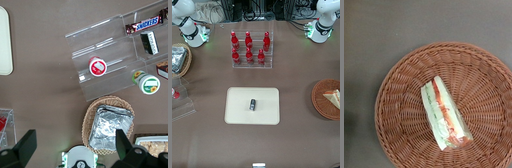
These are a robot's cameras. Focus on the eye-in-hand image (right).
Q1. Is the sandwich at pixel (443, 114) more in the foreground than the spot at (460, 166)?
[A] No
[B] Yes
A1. B

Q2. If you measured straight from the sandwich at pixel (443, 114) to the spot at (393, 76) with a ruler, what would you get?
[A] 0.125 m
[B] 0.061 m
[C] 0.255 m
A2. A

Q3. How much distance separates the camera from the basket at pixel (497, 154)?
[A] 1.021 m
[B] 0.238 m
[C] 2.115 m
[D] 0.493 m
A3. D

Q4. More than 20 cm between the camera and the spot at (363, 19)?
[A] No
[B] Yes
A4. B

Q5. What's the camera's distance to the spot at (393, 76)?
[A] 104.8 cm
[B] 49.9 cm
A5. B

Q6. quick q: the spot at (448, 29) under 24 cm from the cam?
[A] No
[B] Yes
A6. A

